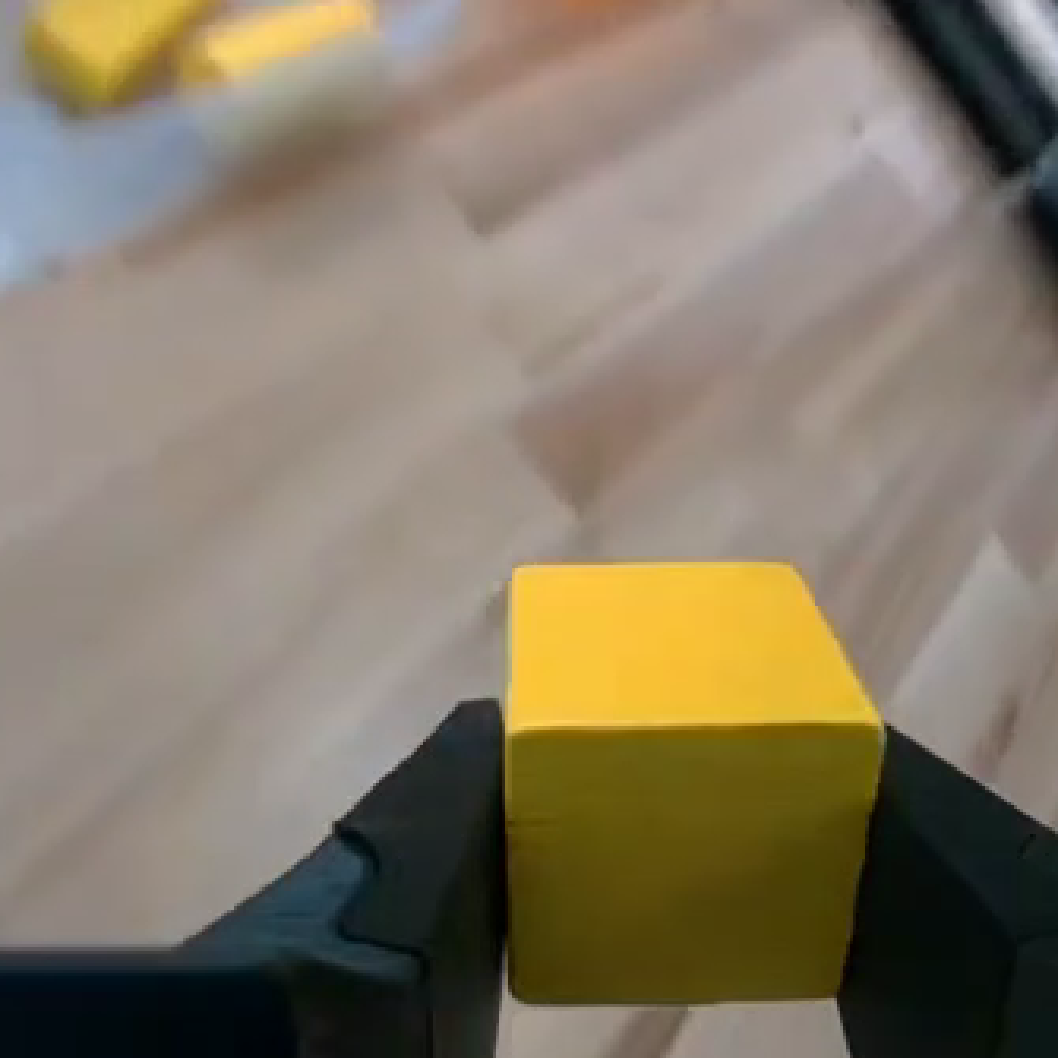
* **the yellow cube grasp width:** 0.030m
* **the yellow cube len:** 0.043m
